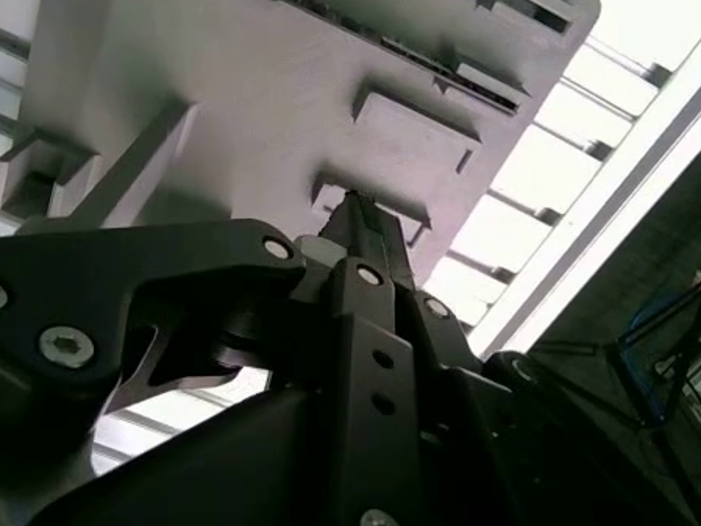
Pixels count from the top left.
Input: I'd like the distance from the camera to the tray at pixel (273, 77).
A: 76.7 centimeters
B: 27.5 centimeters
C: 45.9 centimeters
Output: B
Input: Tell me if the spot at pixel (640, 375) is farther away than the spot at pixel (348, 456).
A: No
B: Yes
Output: B
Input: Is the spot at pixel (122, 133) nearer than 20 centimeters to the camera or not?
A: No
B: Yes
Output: A
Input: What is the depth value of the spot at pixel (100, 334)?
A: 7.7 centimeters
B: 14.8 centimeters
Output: A
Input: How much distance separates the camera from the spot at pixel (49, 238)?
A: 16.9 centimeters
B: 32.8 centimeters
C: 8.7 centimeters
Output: C
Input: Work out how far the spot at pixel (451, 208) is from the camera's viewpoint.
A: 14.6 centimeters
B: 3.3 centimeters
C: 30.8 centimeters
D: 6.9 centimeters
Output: C
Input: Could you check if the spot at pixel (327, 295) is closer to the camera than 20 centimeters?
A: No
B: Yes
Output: B
